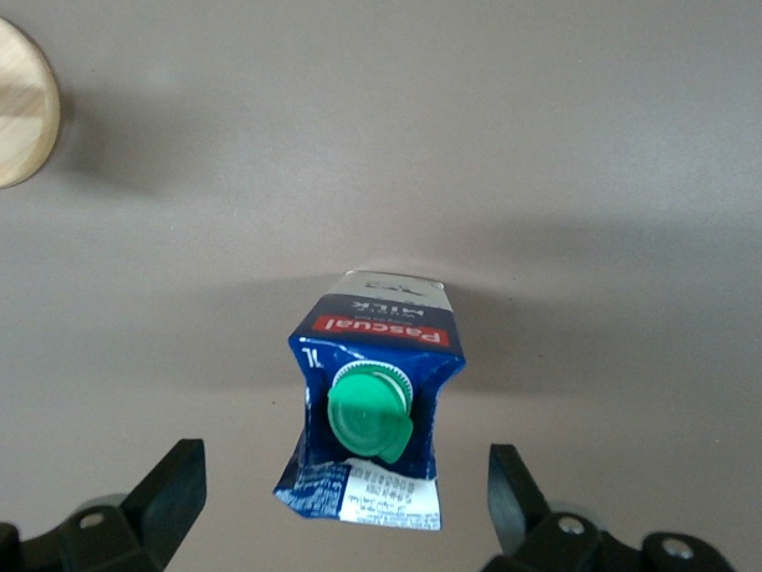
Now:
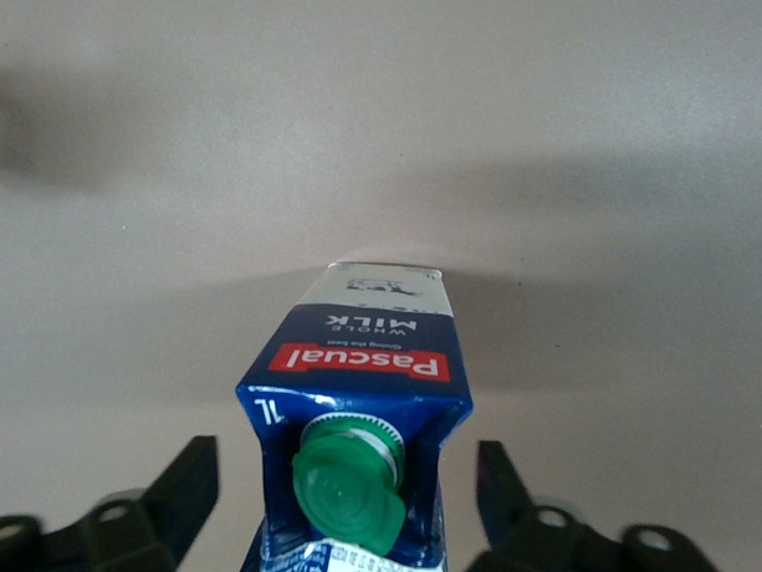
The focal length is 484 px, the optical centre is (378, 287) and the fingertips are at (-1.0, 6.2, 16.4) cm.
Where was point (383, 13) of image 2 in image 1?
[408, 65]
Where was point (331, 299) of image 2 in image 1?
[354, 292]
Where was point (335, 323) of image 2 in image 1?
[359, 306]
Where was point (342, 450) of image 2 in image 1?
[367, 384]
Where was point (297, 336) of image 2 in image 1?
[331, 312]
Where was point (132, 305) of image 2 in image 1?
[171, 296]
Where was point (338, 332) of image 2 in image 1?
[362, 312]
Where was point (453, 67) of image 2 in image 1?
[464, 114]
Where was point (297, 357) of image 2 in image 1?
[333, 323]
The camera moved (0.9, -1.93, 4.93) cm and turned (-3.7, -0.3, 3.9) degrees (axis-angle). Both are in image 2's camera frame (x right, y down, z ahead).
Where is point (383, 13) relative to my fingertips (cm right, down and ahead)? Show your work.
Match in image 1: (408, 65)
Lens distortion: small
Without the rotation = (408, 65) rotated by (3.7, 0.3, -3.9) degrees = (395, 24)
Parallax in x = 395 - 383 = 12 px
Pixels from centre = 395 - 378 = 17 px
Depth = (focal length × move right - pixels from centre × move ahead) / parallax = (484 × 0.9 - 17 × 4.93) / 12 = (435.6 - 83.81) / 12 = 351.79 / 12 = 29.3 cm
Right of the camera ≈ 0.3 cm
Down from the camera ≈ -16.8 cm
From the fingertips = (right, down, depth) - fingertips = (0.3, -16.8, 29.3) - (-1.0, 6.2, 16.4) = (1.3, -23.0, 12.9) cm
If I closed now, would that point be between the fingertips? no
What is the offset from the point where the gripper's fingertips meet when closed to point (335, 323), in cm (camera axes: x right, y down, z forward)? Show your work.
Match in image 1: (359, 306)
Lens distortion: small
Without the rotation = (359, 306) rotated by (3.7, 0.3, -3.9) degrees = (362, 276)
Parallax in y = 276 - 323 = -47 px
Pixels from centre = 276 - 287 = -11 px
Depth = (focal length × move down - pixels from centre × move ahead) / parallax = (484 × (-1.93) - (-11) × 4.93) / (-47) = (-934.12 - (-54.23)) / (-47) = -879.89 / (-47) = 18.7 cm
Right of the camera = (x - centre x) × depth / focal length = (335 - 378) × 18.7 / 484 = -1.7 cm
Down from the camera = (y - centre y) × depth / focal length = (323 - 287) × 18.7 / 484 = 1.4 cm
From the fingertips = (right, down, depth) - fingertips = (-1.7, 1.4, 18.7) - (-1.0, 6.2, 16.4) = (-0.7, -4.8, 2.3) cm
If I closed now, would that point be between the fingertips? no
